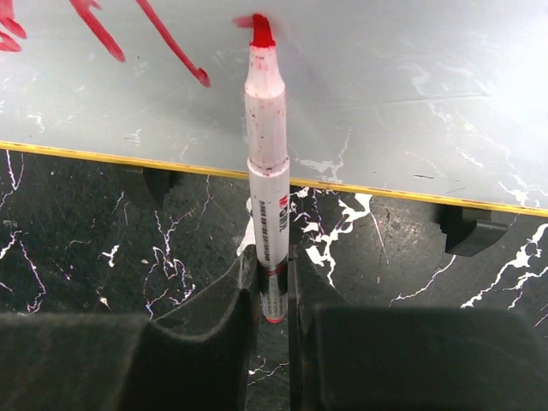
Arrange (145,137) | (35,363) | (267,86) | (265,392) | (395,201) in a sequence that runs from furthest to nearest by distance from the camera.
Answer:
1. (265,392)
2. (395,201)
3. (145,137)
4. (267,86)
5. (35,363)

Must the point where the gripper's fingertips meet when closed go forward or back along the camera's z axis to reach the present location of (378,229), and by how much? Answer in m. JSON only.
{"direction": "forward", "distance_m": 0.039}

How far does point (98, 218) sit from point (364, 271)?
0.149m

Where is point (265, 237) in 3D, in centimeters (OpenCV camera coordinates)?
(-0.2, 0.9, 11.0)

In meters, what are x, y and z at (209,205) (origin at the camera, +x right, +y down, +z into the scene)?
(-0.034, 0.000, 0.198)

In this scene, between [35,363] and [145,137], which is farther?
[145,137]

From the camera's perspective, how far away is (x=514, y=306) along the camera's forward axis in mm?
193

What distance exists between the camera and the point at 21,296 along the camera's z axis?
241mm

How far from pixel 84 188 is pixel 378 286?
0.168 meters

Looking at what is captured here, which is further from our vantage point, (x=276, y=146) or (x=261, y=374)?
(x=261, y=374)

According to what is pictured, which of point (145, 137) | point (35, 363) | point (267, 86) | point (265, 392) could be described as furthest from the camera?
point (265, 392)

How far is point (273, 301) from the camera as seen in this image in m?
0.129

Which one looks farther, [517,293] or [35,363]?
[517,293]

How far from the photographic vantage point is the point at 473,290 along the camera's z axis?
0.193 metres

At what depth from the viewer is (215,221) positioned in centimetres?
20.1

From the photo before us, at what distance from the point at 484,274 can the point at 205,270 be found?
0.151 meters

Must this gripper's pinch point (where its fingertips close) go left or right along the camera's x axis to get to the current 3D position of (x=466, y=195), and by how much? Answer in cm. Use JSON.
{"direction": "right", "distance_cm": 7.4}

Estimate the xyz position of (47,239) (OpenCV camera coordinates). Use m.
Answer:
(-0.131, 0.020, 0.222)

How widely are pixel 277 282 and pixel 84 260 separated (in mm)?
152

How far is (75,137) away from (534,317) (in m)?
0.235

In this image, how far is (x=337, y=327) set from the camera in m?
0.033

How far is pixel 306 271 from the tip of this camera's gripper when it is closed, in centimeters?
3.9

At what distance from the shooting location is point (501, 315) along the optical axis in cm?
3.4

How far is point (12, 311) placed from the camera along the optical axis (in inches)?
9.71

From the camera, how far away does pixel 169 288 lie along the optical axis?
222 mm

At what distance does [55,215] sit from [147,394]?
0.217m

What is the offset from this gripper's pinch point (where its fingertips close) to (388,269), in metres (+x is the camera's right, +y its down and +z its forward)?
(0.061, 0.015, 0.047)
